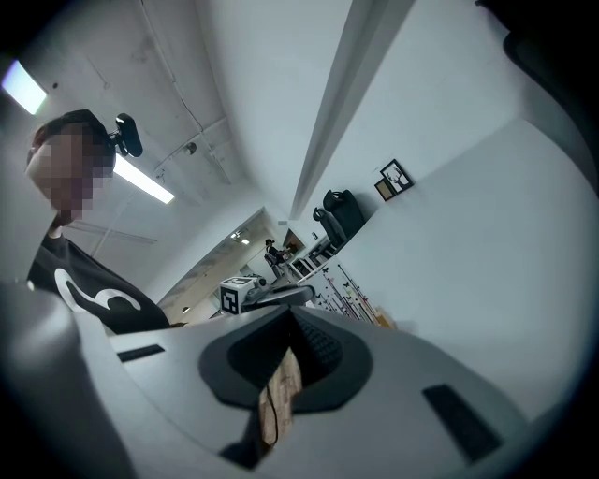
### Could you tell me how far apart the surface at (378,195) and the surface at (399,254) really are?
roughly 805 mm

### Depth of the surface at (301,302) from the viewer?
roughly 226 mm

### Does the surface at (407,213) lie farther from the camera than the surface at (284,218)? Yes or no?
no

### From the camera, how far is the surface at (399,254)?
roughly 346 mm

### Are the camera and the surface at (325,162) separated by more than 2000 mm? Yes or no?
no

